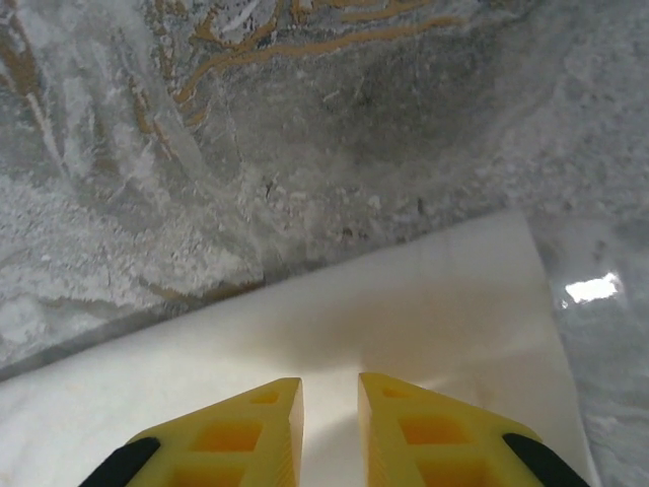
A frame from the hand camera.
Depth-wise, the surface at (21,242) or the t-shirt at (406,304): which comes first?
the t-shirt at (406,304)
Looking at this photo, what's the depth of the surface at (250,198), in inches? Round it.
roughly 4 in
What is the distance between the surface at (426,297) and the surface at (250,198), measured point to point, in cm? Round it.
roughly 5 cm
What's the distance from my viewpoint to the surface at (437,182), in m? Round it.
roughly 0.09 m
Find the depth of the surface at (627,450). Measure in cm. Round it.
roughly 10 cm
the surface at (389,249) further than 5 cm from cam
yes
